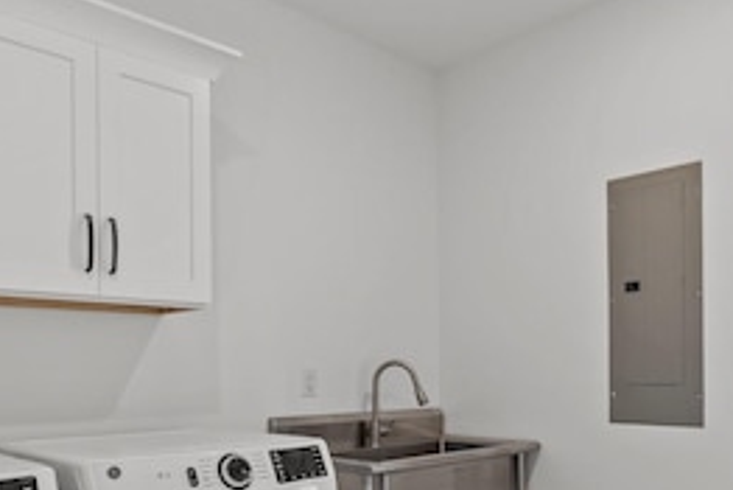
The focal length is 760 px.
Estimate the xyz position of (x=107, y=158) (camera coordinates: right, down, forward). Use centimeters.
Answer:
(-69, -22, 209)

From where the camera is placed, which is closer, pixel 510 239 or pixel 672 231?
pixel 672 231

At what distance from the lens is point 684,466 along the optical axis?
8.41 feet

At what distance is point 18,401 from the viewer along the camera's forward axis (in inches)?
83.6

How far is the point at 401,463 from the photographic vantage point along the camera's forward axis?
2.47 m

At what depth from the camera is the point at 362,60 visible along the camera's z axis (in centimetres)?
332

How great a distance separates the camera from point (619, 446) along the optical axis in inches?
108

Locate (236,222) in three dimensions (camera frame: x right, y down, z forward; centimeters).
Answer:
(-46, -6, 275)

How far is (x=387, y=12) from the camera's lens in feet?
10.3

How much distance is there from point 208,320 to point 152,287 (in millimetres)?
490

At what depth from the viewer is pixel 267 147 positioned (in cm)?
289

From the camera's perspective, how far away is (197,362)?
2.55 m

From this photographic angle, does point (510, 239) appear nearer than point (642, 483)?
No

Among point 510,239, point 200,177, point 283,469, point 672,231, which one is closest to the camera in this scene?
point 283,469

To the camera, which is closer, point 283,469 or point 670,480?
point 283,469

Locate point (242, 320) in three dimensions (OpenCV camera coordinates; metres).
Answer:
(-0.44, 0.28, 2.70)

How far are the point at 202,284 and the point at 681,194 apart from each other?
5.49 ft

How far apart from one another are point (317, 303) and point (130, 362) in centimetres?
82

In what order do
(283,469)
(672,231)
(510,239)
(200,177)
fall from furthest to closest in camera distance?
(510,239), (672,231), (200,177), (283,469)

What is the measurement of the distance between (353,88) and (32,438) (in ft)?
6.13

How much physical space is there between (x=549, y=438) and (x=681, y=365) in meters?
0.62

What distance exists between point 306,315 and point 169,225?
852 mm

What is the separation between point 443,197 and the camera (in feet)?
11.6
